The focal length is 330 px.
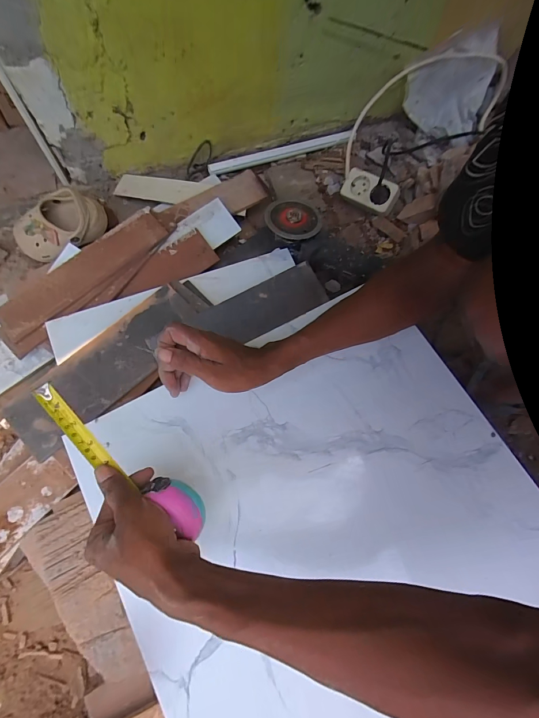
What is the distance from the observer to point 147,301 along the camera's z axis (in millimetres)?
518

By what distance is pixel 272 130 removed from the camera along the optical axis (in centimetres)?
66.8

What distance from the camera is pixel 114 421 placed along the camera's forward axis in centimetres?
42.1

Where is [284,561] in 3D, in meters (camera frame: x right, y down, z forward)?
(0.017, 0.235, 0.379)

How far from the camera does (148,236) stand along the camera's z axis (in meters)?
0.549

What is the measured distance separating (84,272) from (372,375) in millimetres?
478

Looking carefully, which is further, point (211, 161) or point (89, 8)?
point (211, 161)

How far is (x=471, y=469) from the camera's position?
0.421m

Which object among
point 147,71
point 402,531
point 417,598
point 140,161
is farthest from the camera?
point 140,161

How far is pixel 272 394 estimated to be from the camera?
1.445 ft

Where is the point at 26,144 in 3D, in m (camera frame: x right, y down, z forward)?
(-0.515, -0.455, 0.689)

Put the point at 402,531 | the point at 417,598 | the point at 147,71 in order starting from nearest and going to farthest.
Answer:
the point at 417,598, the point at 402,531, the point at 147,71

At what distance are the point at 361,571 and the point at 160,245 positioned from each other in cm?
56.1

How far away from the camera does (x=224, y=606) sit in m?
0.230

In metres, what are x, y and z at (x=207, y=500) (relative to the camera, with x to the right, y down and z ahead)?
(-0.074, 0.169, 0.388)

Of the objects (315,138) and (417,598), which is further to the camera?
(315,138)

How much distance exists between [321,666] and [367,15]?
2.719 feet

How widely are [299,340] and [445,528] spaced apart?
29.0cm

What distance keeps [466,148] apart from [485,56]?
0.146 m

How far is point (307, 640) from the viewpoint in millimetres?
213

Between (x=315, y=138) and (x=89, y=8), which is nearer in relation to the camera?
(x=89, y=8)

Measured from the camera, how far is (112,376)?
47.7 centimetres

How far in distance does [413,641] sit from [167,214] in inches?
25.98
